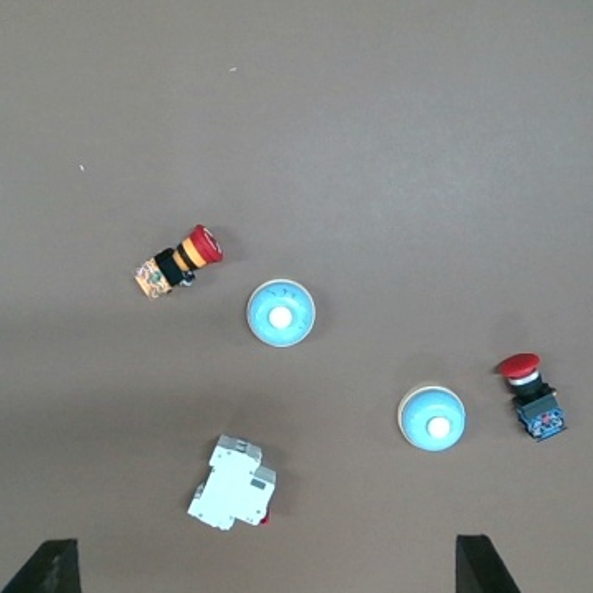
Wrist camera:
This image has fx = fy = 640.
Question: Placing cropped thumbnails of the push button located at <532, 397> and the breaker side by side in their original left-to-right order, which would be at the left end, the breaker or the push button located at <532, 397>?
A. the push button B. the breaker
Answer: B. the breaker

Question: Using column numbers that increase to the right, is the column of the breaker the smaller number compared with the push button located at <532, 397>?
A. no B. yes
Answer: B. yes

